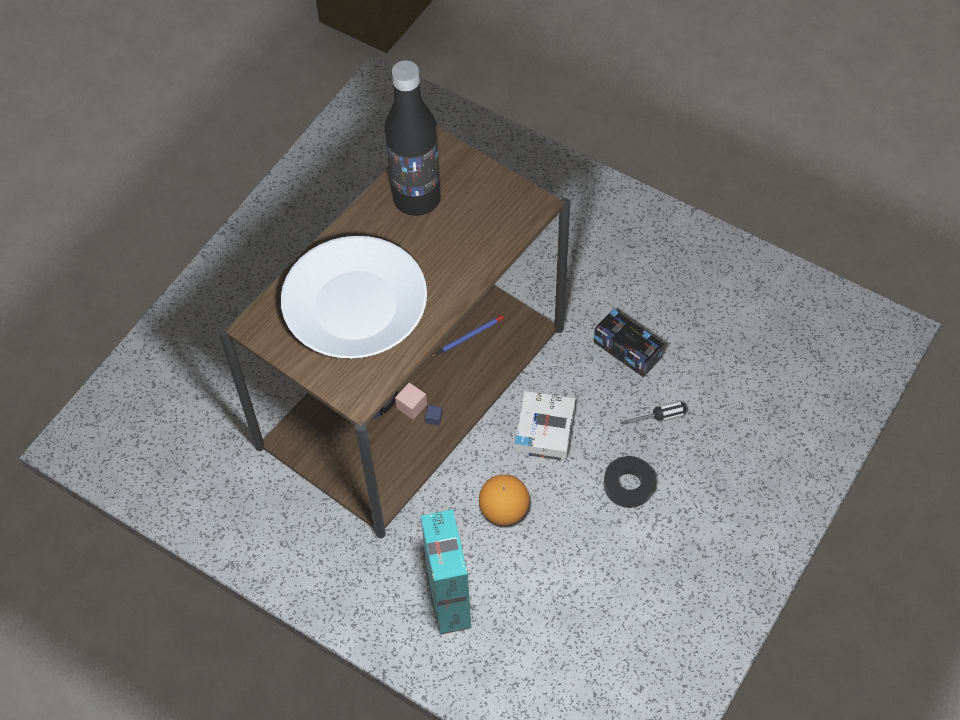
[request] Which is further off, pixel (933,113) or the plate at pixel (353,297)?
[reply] pixel (933,113)
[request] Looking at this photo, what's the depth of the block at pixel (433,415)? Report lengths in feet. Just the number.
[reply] 6.6
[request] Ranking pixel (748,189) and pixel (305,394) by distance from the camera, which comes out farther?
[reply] pixel (748,189)
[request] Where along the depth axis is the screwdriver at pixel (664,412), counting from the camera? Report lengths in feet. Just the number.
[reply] 6.6
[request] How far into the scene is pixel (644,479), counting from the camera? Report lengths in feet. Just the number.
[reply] 6.5
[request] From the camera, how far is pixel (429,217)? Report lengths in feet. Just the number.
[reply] 6.1
